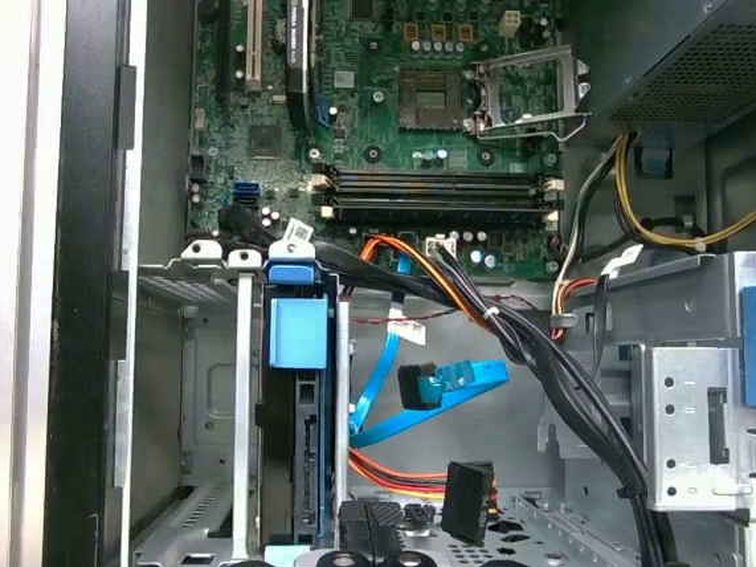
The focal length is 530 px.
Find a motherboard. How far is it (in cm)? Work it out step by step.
Location: (338, 109)
Edge pixels: (191, 137), (557, 140)
Size in pixels = sqrt((557 - 191)^2 + (140 - 137)^2) = 366 px
True size ≈ 24.1 cm
Depth = focal length * true size / size in pixels = 530 * 24.1 / 366 = 34.9 cm
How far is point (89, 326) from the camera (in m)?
0.180
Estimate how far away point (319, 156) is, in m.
0.345
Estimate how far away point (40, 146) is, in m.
0.363
